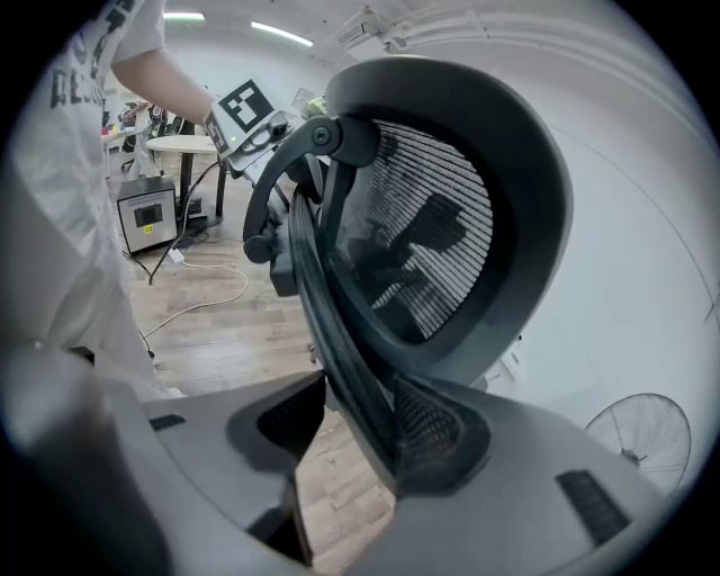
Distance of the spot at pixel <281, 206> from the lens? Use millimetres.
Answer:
236 millimetres
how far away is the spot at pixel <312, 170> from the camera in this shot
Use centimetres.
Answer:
23.4 centimetres
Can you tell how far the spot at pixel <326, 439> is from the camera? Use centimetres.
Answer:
77.8 centimetres
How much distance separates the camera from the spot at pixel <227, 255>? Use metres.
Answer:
1.143 metres
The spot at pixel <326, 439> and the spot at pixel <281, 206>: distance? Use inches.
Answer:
45.8 inches
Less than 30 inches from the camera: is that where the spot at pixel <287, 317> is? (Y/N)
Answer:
N
